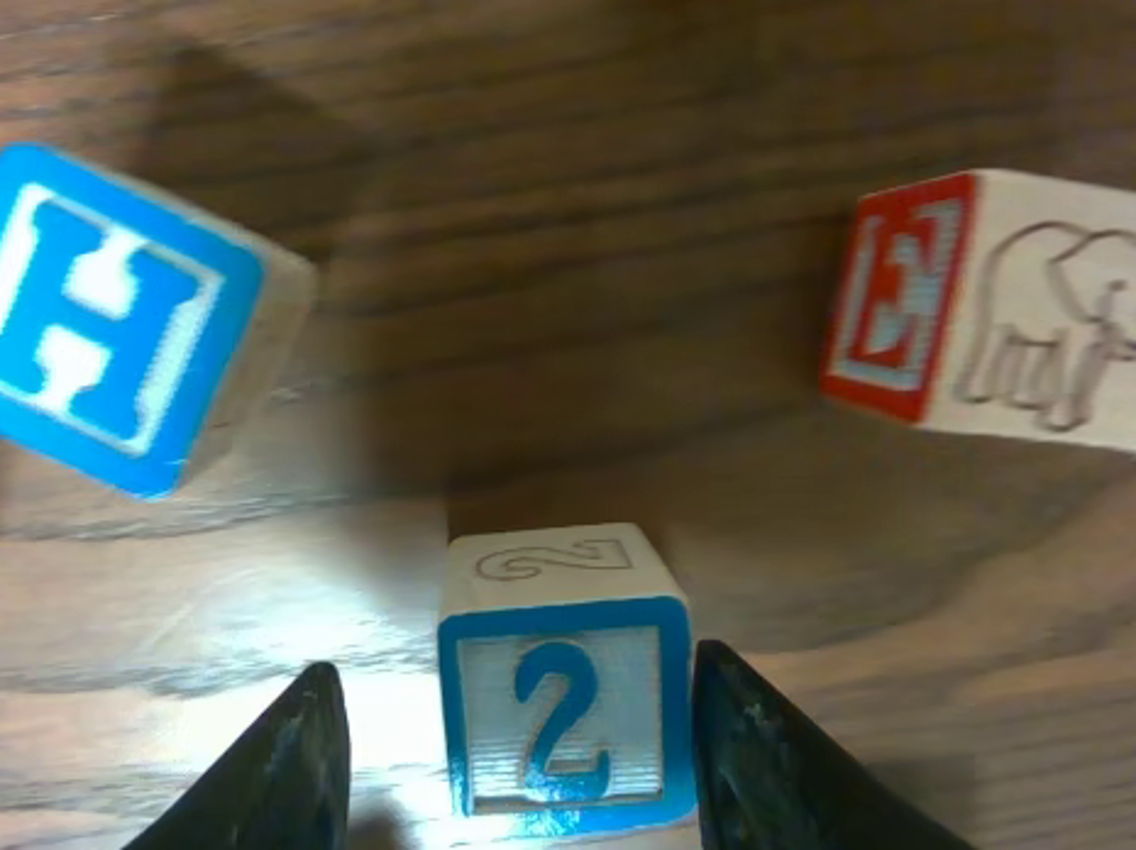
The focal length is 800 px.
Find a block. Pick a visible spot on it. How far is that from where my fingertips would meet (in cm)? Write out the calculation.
Where the fingertips would meet: pixel (496, 726), depth: about 9.5 cm
Block: pixel (1034, 294), depth: about 8.7 cm
Forward = object depth - fingertip depth = 8.7 - 9.5 = -0.8 cm
Right of the fingertips: about 6.0 cm
Down from the fingertips: about -5.0 cm
Straight-line distance = sqrt(forward^2 + right^2 + down^2) = sqrt((-0.8)^2 + 6.0^2 + (-5.0)^2) = 7.9 cm
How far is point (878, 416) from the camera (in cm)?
12.1
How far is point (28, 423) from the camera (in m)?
0.086
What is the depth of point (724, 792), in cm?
8.4
